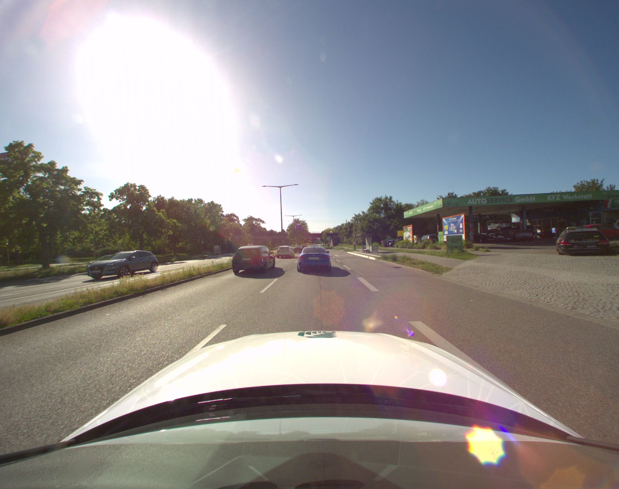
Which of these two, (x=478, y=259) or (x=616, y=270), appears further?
(x=478, y=259)

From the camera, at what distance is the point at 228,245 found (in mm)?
70458

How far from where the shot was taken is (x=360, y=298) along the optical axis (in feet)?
21.7

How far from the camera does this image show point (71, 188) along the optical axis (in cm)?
2298

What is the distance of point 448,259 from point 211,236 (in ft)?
173

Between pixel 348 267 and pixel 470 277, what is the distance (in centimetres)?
706

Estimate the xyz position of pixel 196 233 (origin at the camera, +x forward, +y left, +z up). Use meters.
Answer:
(48.30, 24.43, 1.94)

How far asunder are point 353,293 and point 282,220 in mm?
34813

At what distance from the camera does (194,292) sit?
7684 millimetres

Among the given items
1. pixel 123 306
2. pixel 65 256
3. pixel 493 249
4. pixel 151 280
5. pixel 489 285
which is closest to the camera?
pixel 123 306

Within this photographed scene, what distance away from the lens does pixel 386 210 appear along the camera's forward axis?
200 ft

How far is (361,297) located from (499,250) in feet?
62.6

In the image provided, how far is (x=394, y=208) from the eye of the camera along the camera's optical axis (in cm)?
6314

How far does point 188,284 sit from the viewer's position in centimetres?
933

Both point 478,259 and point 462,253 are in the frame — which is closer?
point 478,259

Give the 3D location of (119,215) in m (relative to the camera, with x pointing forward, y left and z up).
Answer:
(34.04, 28.54, 4.00)

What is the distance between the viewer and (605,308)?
487 centimetres

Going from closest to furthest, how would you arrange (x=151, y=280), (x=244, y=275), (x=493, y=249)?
1. (x=151, y=280)
2. (x=244, y=275)
3. (x=493, y=249)

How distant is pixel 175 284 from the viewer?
927 centimetres

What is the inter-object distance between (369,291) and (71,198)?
31649mm

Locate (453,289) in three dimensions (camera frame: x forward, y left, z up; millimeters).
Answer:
(7696, -4651, -1502)

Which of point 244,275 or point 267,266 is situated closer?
point 244,275

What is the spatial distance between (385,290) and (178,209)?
181ft
